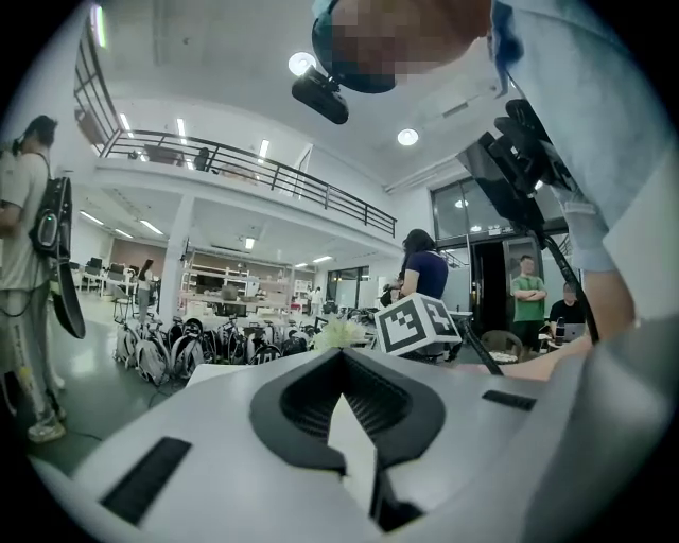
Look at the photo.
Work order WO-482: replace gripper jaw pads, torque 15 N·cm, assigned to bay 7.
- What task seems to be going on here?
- Someone wearing head-mounted gear seems to be using a gripper with black jaws, perhaps to record handling demonstrations.
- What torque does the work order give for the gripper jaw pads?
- The work order gives a torque of 15 N·cm.
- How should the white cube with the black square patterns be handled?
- Hold it gently by its edges so the printed patterns don't get smudged, scratched or covered.
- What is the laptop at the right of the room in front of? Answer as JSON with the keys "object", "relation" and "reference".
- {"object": "laptop", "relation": "in front of", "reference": "seated person in dark clothes"}
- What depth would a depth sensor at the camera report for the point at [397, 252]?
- The image puts the point at [397, 252] at a depth of 4.65m.
